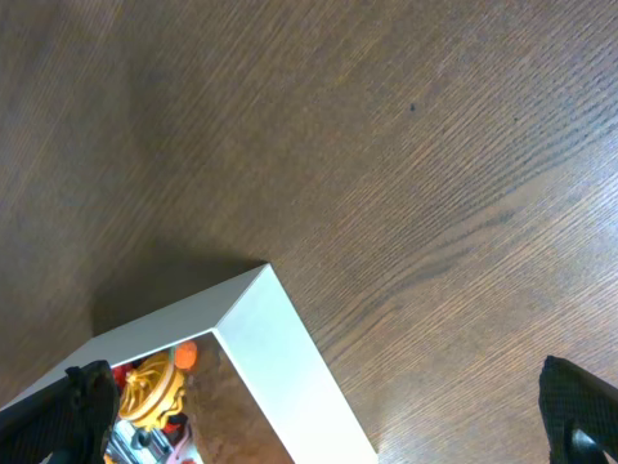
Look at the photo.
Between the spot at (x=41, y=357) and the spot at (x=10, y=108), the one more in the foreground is the spot at (x=10, y=108).
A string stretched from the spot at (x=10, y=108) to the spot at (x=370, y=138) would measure 272 millimeters.
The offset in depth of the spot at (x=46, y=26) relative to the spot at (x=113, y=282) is -56 millimeters.
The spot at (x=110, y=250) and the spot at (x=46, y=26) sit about 166 millimeters from each other.
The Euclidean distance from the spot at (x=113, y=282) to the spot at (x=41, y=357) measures 126 millimeters.
